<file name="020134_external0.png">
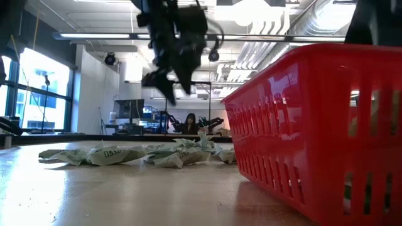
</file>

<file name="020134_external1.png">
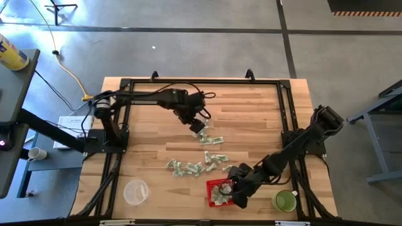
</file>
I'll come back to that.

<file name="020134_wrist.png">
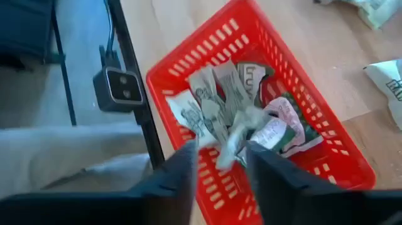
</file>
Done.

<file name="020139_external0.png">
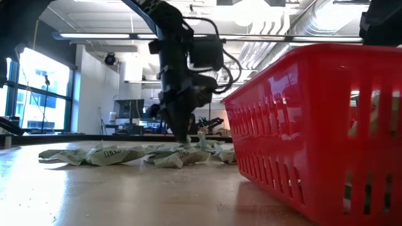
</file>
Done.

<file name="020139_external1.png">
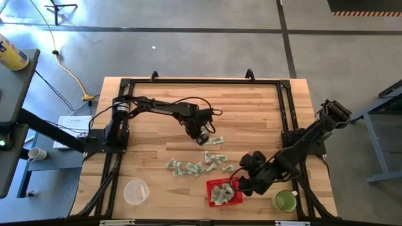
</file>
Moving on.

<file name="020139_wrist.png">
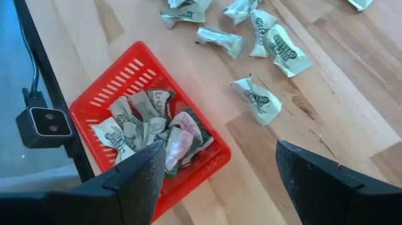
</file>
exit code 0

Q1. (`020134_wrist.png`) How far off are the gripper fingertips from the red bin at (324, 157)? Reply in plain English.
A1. From the end effector fingertips to the red bin at (324, 157) it is 10.3 centimetres.

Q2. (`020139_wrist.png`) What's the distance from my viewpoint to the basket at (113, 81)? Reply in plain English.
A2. The image puts the basket at (113, 81) at a depth of 22.7 centimetres.

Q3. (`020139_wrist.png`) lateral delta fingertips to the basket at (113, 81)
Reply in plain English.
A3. Measured left/right from the fingertips, the basket at (113, 81) sits 11.3 centimetres left.

